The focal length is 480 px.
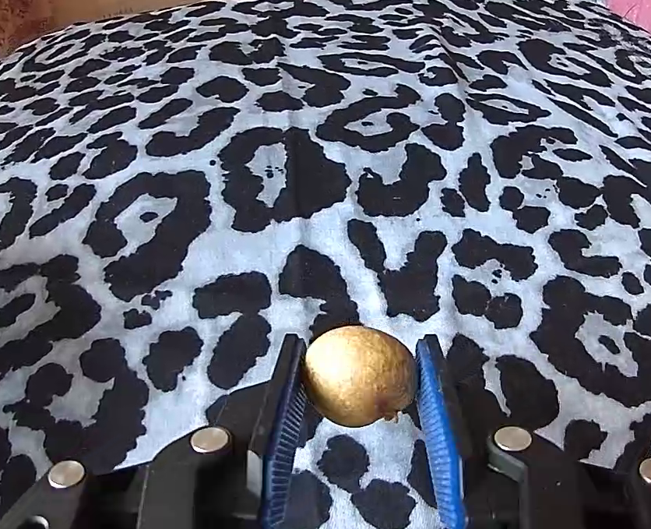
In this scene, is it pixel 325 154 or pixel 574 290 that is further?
pixel 325 154

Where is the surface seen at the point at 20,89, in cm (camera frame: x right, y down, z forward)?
(-26.3, -14.2, 32.9)

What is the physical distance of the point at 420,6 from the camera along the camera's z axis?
1.327 feet

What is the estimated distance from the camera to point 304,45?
352 mm

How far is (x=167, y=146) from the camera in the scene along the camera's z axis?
262 millimetres

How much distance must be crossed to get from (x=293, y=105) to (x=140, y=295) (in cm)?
15.5

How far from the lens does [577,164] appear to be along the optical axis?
255 mm

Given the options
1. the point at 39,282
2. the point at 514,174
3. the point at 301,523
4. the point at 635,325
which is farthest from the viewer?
the point at 514,174

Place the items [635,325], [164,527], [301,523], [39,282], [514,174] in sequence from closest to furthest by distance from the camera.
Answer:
1. [164,527]
2. [301,523]
3. [635,325]
4. [39,282]
5. [514,174]

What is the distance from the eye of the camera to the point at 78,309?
0.200 metres

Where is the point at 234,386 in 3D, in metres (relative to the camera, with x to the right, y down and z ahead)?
(-0.035, 0.047, 0.180)

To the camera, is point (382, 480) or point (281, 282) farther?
point (281, 282)

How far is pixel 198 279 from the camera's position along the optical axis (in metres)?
0.211

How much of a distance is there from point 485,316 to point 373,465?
81 millimetres

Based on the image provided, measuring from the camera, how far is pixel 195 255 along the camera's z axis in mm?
219

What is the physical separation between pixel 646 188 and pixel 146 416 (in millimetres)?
294

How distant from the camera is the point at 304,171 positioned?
0.250 m

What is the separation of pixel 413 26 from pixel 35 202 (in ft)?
1.062

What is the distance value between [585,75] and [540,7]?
0.505ft

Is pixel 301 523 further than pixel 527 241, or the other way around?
pixel 527 241

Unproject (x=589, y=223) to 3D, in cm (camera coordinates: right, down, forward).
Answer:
(13.9, -2.0, 22.6)

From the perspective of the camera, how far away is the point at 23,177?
25.6cm

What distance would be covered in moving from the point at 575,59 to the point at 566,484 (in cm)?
38.9
